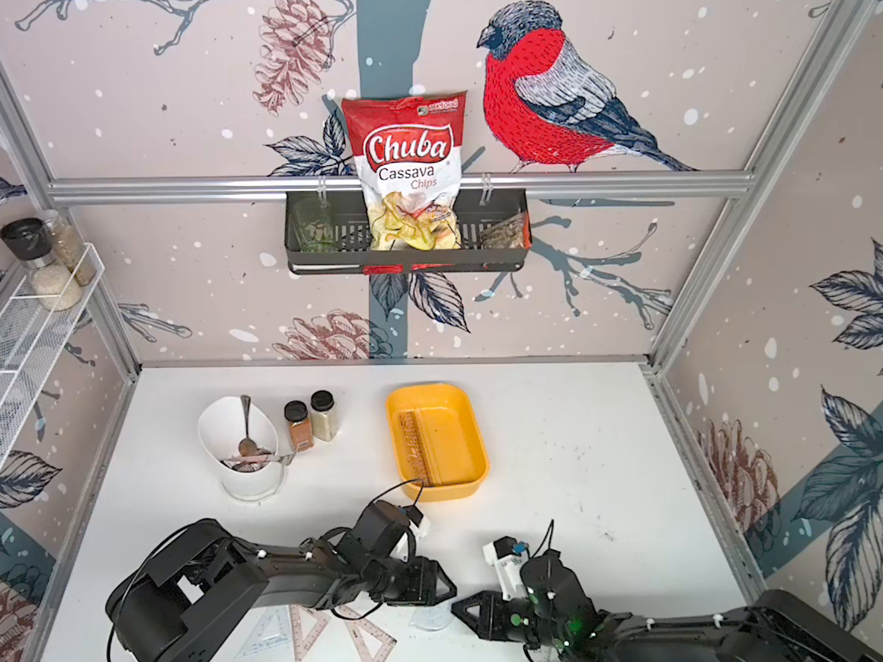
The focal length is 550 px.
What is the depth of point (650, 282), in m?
1.154
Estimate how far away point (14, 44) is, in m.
0.788
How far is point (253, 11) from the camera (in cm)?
78.3
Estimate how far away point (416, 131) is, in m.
0.805
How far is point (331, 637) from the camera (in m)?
0.856
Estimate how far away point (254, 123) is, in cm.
89.0
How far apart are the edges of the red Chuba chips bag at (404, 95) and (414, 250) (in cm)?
22.0
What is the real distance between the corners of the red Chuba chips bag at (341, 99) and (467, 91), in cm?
18.5
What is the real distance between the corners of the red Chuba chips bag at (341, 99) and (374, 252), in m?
0.222
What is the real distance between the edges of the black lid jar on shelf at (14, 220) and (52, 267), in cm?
8.3
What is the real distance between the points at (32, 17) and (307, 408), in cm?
70.5
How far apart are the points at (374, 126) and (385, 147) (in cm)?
3.3
